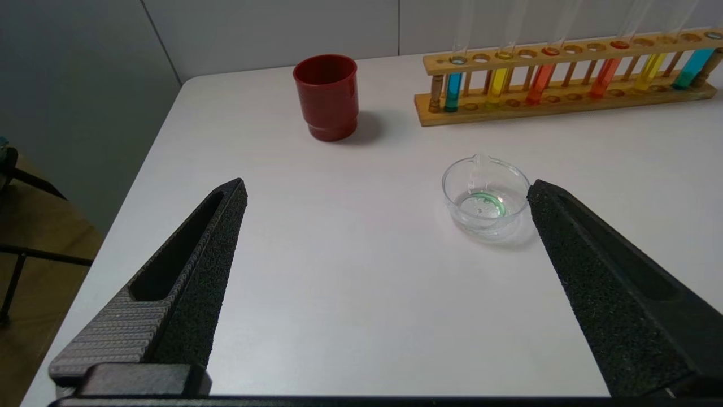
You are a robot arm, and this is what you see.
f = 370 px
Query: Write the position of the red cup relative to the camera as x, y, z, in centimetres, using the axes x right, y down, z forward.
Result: (-4.5, -17.4, 50.2)
